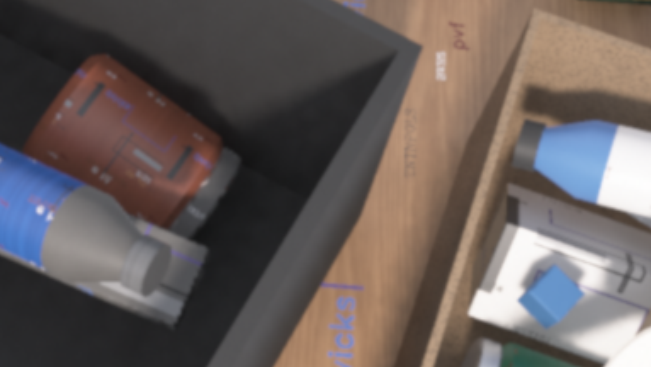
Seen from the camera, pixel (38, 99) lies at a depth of 77.5 cm.
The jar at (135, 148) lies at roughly 66.4 cm from the camera.
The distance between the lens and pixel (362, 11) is 84.2 cm.
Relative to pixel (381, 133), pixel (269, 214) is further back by 16.0 cm.
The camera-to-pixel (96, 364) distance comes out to 70.0 cm.
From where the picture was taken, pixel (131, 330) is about 71.2 cm away.
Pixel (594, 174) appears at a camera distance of 64.3 cm.
